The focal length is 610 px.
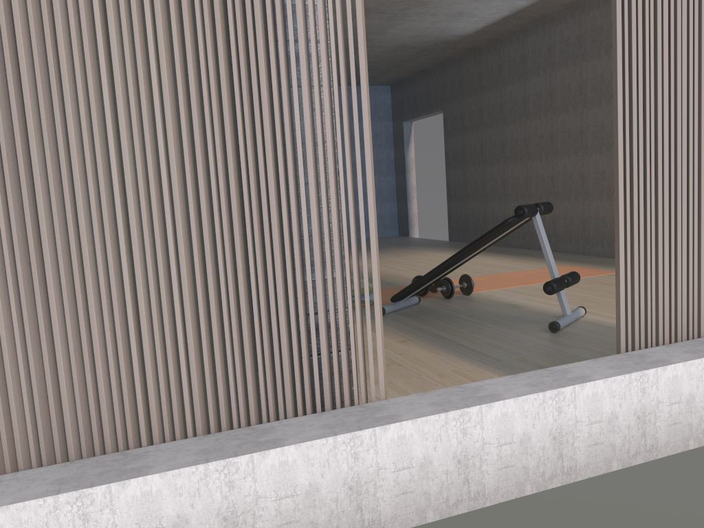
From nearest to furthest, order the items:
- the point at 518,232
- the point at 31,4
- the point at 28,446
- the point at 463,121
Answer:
the point at 31,4 → the point at 28,446 → the point at 518,232 → the point at 463,121

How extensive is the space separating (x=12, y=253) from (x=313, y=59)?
3.06ft

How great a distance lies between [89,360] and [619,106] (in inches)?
73.1

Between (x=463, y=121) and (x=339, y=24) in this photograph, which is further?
(x=463, y=121)

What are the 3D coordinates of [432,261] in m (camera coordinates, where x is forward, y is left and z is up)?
(7.27, -0.96, 0.03)

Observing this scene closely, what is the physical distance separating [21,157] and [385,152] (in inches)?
397

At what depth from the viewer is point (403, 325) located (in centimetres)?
400

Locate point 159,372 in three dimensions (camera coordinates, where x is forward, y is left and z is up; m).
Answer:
(1.63, 0.52, -0.29)

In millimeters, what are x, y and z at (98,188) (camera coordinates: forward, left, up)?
(1557, 647, 192)

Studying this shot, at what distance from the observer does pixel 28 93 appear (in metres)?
1.46

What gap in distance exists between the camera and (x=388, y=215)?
11427 mm

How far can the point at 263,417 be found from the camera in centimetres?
174

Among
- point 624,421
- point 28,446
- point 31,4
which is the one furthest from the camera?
point 624,421

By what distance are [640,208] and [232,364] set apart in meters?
1.52

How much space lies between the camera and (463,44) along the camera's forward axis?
8251mm

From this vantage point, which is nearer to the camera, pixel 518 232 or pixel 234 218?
pixel 234 218

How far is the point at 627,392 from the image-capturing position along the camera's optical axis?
6.39ft

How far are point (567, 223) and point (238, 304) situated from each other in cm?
614

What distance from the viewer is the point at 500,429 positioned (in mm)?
1786

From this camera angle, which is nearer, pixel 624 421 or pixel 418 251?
pixel 624 421

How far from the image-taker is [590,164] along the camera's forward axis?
6681 mm

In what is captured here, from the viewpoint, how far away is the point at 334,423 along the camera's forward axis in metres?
1.68

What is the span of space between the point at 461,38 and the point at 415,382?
248 inches
